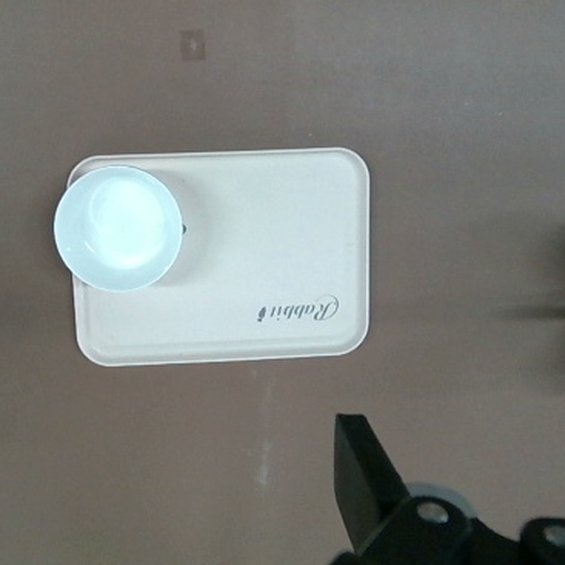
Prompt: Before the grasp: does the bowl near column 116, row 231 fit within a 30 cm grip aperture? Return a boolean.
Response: True

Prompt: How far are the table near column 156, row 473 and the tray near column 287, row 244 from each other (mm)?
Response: 290

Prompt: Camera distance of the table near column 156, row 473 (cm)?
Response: 65.0

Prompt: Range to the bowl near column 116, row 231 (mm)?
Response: 593

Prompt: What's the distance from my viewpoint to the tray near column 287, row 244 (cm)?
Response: 62.1

